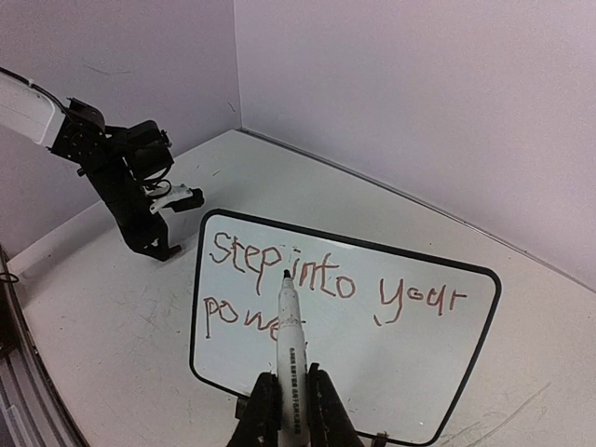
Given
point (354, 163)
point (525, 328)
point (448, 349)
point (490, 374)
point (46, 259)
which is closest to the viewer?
point (448, 349)

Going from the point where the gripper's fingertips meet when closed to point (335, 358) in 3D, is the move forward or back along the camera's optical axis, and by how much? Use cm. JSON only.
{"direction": "forward", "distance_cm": 19.8}

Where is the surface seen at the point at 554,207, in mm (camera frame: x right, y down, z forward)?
(511, -30, 467)

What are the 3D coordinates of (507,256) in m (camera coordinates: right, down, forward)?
(0.425, 0.066, 0.521)

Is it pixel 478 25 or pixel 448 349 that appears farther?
pixel 478 25

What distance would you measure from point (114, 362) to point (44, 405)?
0.428 feet

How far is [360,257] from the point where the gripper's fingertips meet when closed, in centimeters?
19.1

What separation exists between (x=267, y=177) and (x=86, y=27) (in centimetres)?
52.4

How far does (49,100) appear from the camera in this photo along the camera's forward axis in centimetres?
28.5

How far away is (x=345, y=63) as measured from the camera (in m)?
0.620

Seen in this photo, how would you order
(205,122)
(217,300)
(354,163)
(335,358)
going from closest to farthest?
1. (335,358)
2. (217,300)
3. (354,163)
4. (205,122)

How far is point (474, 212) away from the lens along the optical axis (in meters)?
0.597

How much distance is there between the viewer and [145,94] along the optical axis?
665 millimetres

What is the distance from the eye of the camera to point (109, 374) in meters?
0.361

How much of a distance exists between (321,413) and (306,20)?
2.432ft

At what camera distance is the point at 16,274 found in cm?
48.1

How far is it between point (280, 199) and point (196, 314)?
355 mm

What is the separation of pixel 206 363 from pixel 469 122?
0.587 meters

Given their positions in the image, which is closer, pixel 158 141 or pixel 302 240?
pixel 302 240

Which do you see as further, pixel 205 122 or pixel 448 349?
pixel 205 122

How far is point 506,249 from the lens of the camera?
0.533 m

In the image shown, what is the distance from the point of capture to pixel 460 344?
25.3cm

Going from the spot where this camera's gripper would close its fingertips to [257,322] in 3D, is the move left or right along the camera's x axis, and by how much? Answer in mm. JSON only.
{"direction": "left", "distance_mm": 34}

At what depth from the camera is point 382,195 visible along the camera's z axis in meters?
0.658

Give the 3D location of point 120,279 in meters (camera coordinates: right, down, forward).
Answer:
(-0.287, 0.098, 0.488)

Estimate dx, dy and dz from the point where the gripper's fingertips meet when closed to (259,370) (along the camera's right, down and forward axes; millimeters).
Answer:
(-34, 109, 226)

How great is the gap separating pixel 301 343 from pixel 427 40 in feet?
1.938
